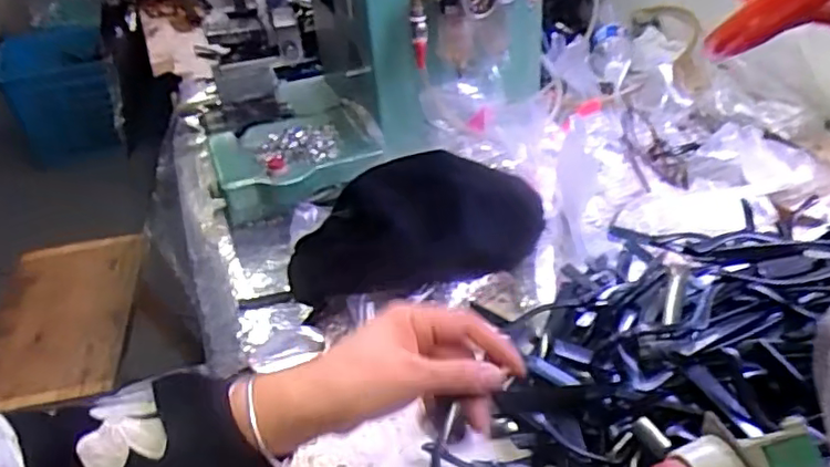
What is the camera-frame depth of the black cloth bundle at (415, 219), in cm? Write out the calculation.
Edges: (287, 267), (543, 208)
Real size across the line of sight: about 27.7 cm
Apparent size = sqrt((543 - 287)^2 + (267 - 208)^2) = 263 px
Focal length: about 670 px
Distance from the camera = focal length * real size / apparent size = 670 * 27.7 / 263 = 70.6 cm
